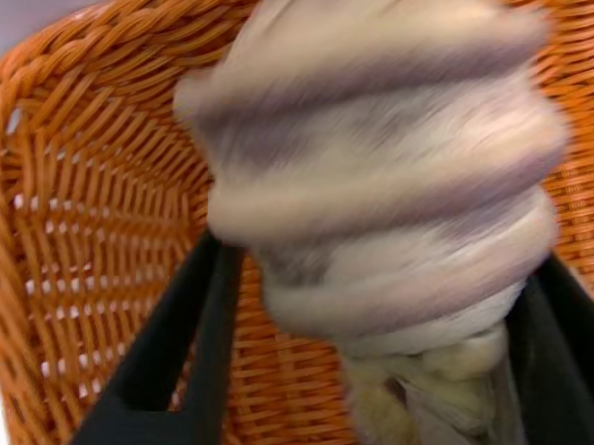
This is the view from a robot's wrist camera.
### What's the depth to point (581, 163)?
21.2 cm

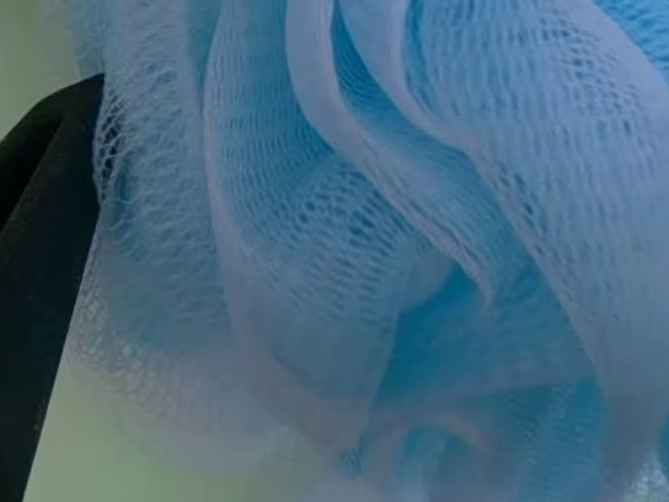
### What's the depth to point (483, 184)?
8.7 cm

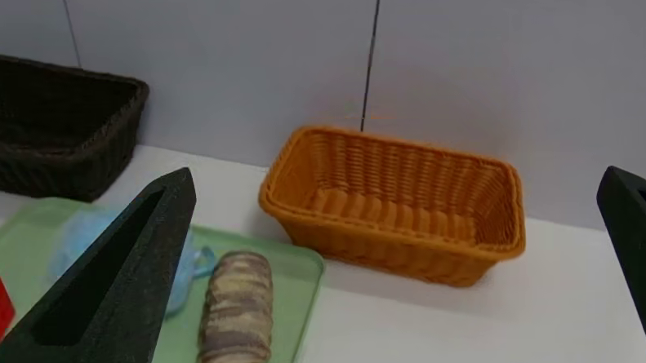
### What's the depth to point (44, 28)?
73.5 cm

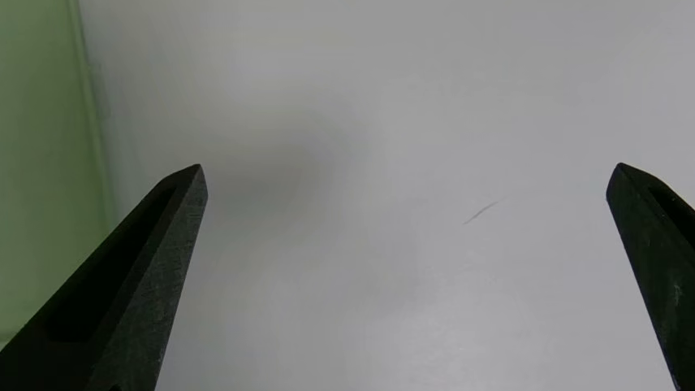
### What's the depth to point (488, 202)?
30.3 cm

